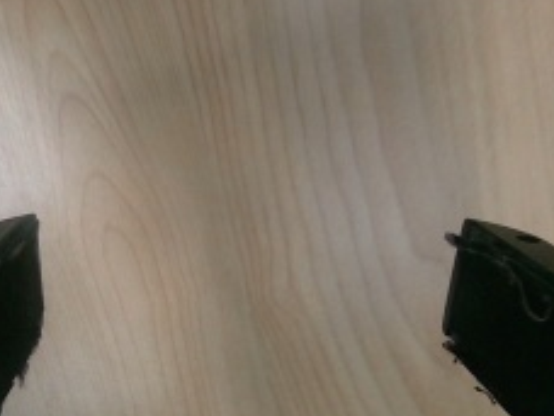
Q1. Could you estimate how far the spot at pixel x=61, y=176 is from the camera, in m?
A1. 0.188 m

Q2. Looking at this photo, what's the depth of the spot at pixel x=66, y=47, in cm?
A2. 18.1 cm

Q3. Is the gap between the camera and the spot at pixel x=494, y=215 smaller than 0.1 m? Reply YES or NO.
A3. NO

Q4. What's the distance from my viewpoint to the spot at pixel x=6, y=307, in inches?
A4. 3.0 in

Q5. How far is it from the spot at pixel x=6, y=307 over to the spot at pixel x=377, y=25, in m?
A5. 0.176 m

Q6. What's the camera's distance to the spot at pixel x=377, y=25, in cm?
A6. 21.0 cm

